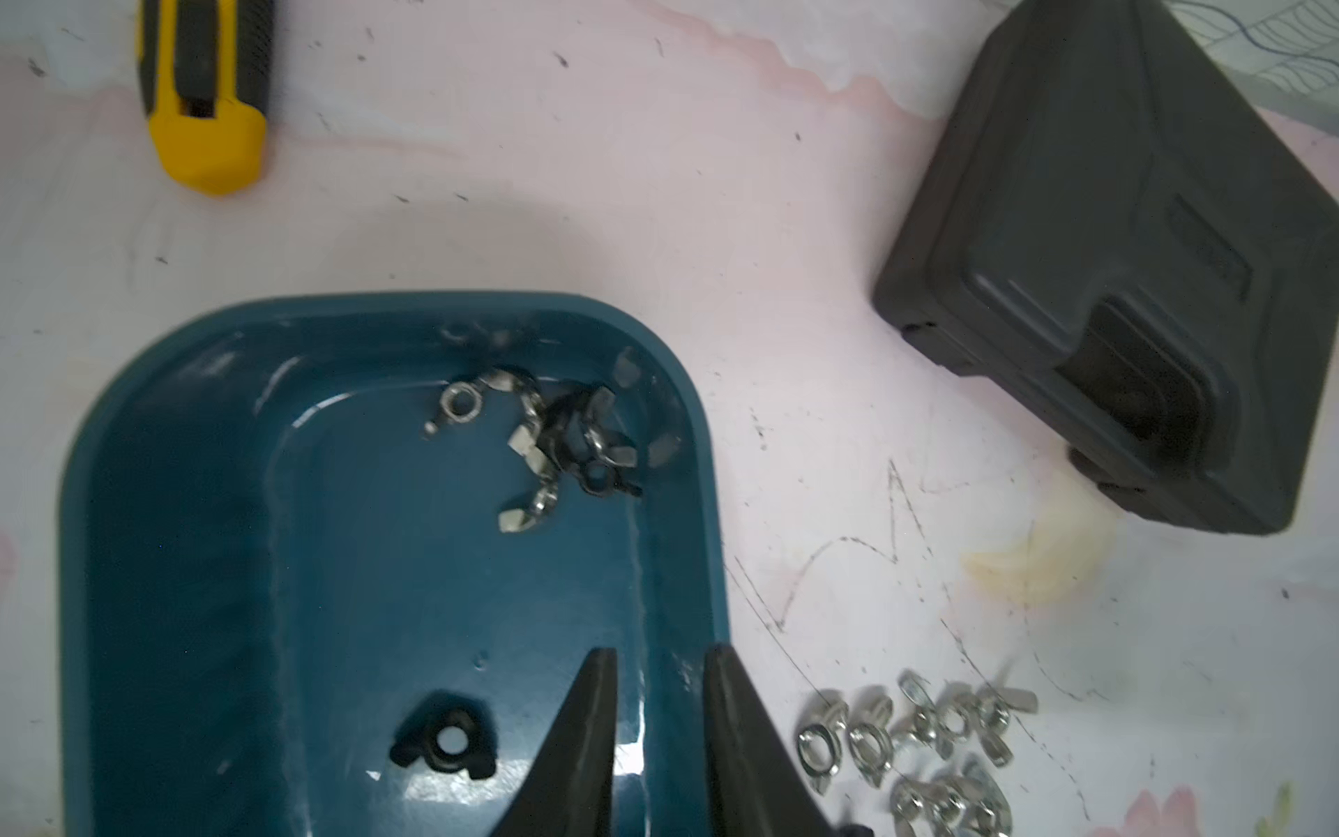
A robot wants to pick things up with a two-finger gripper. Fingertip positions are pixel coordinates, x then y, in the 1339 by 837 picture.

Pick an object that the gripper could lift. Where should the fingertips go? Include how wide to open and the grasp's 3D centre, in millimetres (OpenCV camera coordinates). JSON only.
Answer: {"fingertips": [[420, 803], [473, 674]], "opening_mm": 47, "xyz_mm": [-84, 120, 184]}

